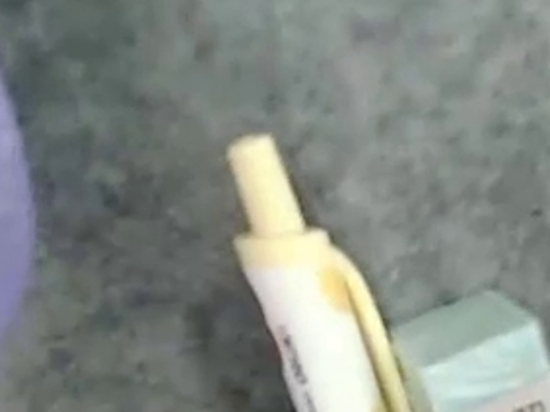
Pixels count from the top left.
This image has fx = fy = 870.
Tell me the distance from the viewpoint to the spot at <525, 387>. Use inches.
Roughly 4.0 in.

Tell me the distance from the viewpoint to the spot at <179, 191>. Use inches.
Roughly 4.2 in.

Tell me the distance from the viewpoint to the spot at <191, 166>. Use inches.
Roughly 4.2 in.

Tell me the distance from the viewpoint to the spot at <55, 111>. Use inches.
Roughly 4.1 in.

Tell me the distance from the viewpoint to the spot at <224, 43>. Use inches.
Roughly 4.1 in.

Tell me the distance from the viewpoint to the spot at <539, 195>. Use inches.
Roughly 4.4 in.

